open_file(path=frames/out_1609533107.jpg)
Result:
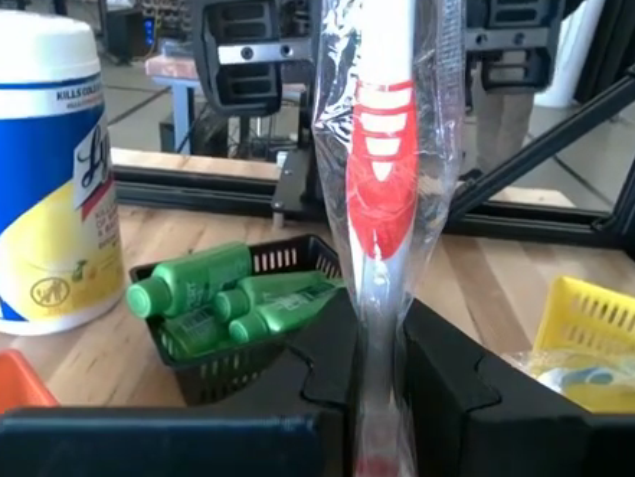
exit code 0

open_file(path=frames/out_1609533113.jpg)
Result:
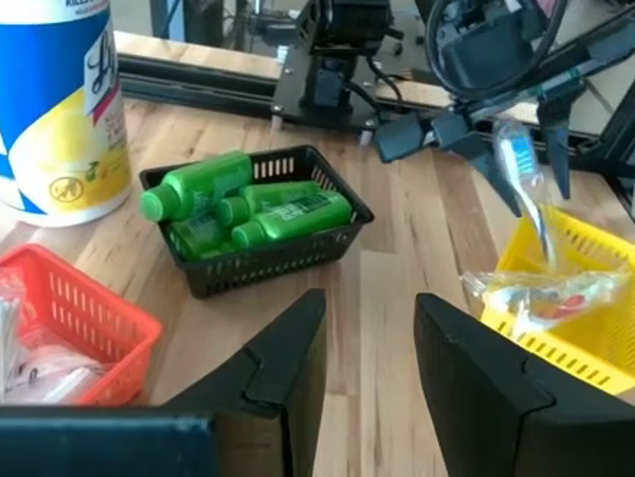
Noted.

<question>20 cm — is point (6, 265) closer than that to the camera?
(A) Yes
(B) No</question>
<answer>B</answer>
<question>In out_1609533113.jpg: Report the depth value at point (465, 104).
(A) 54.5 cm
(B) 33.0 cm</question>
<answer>B</answer>
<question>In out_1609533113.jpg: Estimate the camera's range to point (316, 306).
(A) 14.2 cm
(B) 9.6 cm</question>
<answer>B</answer>
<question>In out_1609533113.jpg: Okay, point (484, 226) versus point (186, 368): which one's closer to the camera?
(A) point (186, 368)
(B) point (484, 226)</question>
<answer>A</answer>
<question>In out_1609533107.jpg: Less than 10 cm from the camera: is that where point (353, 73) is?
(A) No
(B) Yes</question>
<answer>B</answer>
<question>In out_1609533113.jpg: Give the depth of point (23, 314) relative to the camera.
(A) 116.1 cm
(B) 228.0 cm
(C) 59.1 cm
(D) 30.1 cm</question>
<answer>D</answer>
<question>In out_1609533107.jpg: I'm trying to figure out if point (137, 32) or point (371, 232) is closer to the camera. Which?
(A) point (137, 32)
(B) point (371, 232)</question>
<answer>B</answer>
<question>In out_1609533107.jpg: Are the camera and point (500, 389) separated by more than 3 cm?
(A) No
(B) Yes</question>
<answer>B</answer>
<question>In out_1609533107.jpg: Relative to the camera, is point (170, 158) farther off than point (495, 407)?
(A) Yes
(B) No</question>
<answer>A</answer>
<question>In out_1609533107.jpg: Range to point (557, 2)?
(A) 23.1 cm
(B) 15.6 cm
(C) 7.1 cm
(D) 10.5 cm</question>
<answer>A</answer>
